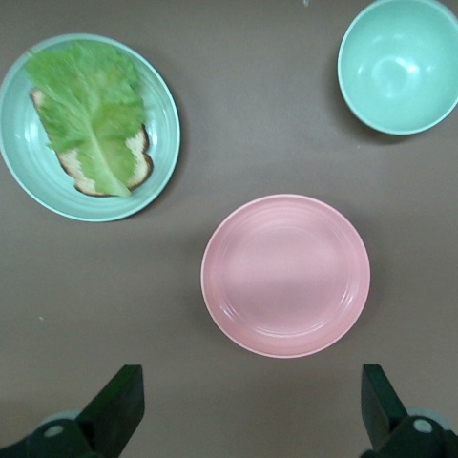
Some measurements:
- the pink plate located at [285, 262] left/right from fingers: 2.1 cm right
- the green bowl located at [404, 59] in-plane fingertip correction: 15.1 cm right, 23.3 cm up
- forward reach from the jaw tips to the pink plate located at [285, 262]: 29.3 cm
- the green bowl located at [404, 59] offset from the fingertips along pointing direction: 26.5 cm
